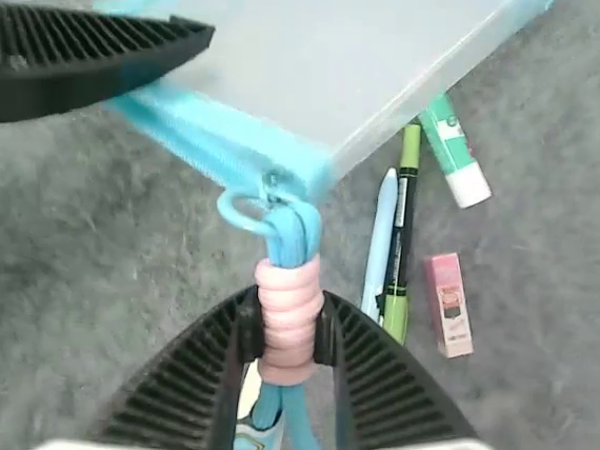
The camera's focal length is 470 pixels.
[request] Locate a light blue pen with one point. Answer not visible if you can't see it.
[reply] 378,245
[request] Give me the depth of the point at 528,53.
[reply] 29.3 cm
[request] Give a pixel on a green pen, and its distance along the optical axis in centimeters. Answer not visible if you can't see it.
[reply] 402,240, 27.3 cm
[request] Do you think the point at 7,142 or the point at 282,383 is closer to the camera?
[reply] The point at 282,383
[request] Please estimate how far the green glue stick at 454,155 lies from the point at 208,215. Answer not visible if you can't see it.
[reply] 14.3 cm
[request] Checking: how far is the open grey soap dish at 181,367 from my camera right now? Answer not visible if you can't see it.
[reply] not visible
